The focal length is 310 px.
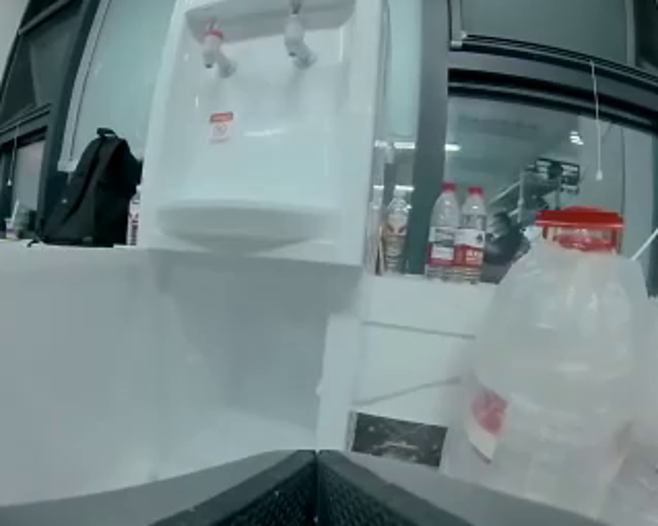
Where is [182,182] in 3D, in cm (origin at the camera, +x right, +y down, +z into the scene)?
(-19.3, -11.0, 38.9)

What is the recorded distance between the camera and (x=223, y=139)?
1.253 feet

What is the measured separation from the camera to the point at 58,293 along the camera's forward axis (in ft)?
0.909

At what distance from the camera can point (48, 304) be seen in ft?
0.876

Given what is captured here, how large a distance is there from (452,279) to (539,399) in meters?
0.383

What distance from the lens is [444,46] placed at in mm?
822

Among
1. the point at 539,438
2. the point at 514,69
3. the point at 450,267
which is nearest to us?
the point at 539,438

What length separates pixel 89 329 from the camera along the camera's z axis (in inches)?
12.27

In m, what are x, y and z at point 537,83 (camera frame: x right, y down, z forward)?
(0.633, -0.560, 0.803)

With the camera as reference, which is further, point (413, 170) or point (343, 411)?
point (413, 170)

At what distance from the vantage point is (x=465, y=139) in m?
0.921

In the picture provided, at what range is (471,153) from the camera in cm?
92.2

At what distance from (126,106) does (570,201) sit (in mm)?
1763

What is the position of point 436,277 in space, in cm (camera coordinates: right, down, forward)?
(24.4, 3.0, 69.1)

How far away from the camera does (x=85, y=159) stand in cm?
102.2

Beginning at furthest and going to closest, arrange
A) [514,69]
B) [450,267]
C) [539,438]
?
[514,69], [450,267], [539,438]

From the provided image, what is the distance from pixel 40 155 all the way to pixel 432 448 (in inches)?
90.79

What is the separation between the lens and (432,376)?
56.7 cm

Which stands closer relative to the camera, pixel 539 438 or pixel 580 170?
pixel 539 438

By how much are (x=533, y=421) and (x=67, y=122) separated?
6.642 feet

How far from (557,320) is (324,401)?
0.301 meters

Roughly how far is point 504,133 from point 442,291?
66.6 centimetres
